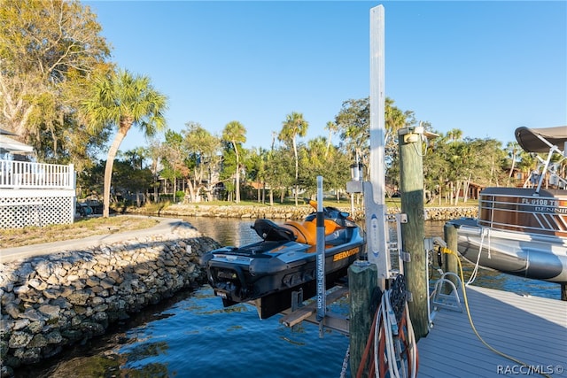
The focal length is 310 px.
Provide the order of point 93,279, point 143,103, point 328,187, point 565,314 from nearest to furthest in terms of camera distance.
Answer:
point 565,314 → point 93,279 → point 143,103 → point 328,187

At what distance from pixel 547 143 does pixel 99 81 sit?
1829 centimetres

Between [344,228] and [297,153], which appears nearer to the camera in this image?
[344,228]

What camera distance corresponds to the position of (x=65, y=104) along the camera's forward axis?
17734mm

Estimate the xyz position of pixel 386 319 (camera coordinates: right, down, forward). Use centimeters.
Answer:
(103, 129, 306)

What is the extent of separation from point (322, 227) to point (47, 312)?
245 inches

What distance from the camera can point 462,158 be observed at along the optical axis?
116ft

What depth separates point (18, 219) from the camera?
12.5 metres

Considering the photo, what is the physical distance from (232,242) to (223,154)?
92.1ft

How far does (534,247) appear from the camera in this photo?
603 centimetres

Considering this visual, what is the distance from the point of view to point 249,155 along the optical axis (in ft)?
153

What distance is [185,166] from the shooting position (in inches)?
1649

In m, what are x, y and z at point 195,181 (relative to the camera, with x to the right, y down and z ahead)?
(-12.42, -1.00, 43.44)

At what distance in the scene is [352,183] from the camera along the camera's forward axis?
4.11 meters

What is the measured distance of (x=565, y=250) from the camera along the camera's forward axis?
5.73m

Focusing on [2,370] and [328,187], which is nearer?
[2,370]

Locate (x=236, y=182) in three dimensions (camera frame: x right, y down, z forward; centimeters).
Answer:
(-639, -85, 4234)

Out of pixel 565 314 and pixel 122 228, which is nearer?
pixel 565 314

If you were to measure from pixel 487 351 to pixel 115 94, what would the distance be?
17747mm

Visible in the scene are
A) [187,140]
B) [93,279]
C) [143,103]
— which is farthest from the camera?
[187,140]

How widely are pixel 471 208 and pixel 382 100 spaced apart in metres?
36.5

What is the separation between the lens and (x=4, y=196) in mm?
11664

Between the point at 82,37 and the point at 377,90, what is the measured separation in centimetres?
2143
